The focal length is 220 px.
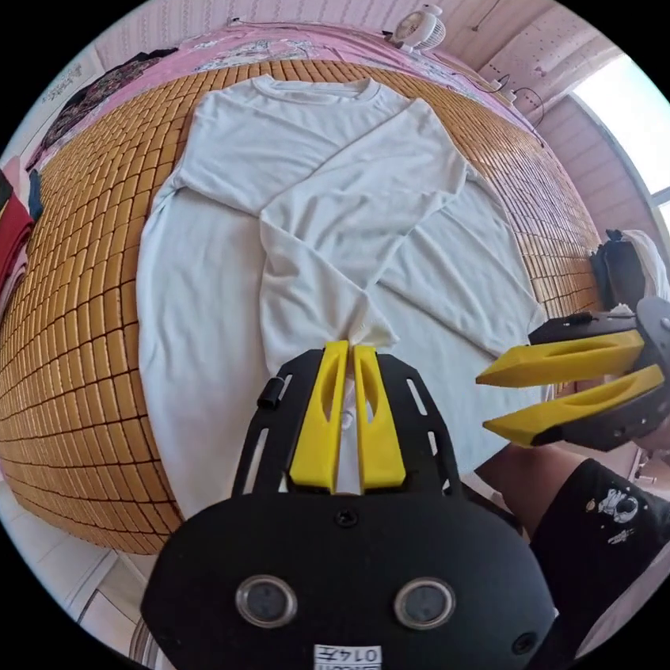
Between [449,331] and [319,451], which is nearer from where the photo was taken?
[319,451]

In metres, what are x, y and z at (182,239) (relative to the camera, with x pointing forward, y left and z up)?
(0.174, 0.146, 0.090)

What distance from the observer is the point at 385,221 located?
21.6 cm

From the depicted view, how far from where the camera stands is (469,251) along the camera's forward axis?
0.758 feet

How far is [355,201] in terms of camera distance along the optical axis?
0.214 meters

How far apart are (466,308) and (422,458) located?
8.07 inches

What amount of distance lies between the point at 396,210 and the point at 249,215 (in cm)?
15.5

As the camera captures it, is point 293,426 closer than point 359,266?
Yes

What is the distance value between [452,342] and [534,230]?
13.07 inches

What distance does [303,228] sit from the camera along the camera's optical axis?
0.194 meters

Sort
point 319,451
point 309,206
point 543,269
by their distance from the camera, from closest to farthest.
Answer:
1. point 319,451
2. point 309,206
3. point 543,269

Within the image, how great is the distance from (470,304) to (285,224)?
210 mm

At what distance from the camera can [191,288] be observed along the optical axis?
17.1 cm

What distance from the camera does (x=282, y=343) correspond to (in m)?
0.175

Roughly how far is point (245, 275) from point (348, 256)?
0.309 feet

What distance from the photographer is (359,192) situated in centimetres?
21.7

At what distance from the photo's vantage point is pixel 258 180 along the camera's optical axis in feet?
0.650

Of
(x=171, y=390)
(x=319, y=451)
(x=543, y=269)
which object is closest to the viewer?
(x=319, y=451)

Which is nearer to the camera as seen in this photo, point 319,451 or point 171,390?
point 319,451

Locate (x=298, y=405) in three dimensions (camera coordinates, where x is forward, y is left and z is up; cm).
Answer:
(8.2, 1.4, -2.7)

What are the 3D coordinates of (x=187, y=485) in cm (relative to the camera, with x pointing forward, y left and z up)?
(14.3, 13.2, -12.7)

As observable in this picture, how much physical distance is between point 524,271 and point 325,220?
0.292 metres

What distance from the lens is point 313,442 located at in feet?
0.228
